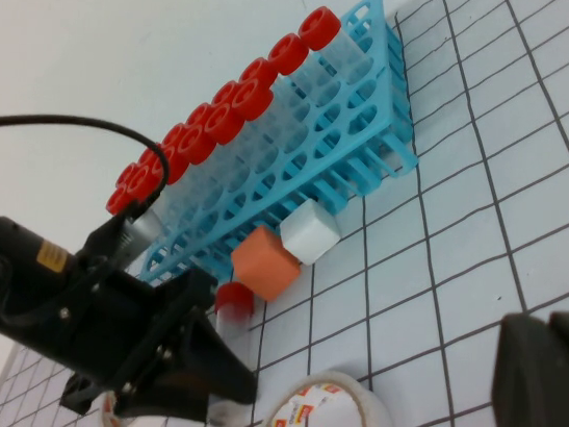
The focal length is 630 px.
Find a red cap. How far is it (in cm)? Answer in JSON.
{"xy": [321, 25], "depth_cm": 43.1}
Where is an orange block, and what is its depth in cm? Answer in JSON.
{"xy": [264, 266], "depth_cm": 42.8}
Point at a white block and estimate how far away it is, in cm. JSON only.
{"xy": [310, 231], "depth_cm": 41.9}
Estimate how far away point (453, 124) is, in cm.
41.7
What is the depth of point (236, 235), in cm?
47.1
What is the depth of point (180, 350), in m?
0.35
